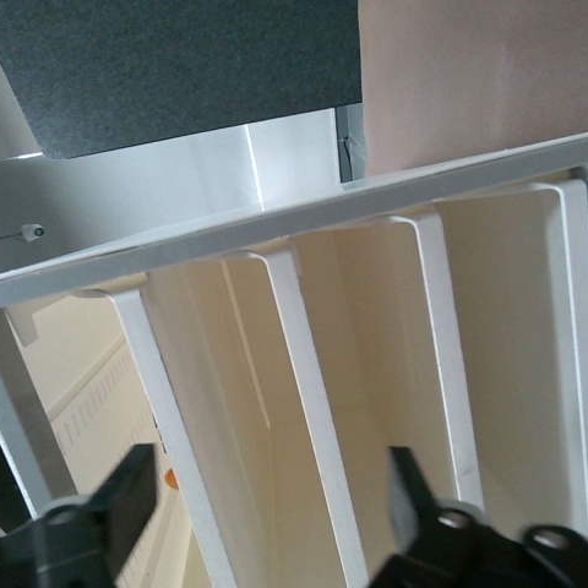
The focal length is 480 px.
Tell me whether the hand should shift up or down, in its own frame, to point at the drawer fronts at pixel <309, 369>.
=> Up.
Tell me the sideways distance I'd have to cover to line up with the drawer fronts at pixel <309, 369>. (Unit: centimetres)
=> Right by 1.4 cm.
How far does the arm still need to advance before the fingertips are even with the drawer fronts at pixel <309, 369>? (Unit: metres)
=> 0.056 m.
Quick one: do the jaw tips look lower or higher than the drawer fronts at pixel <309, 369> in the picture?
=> Lower.
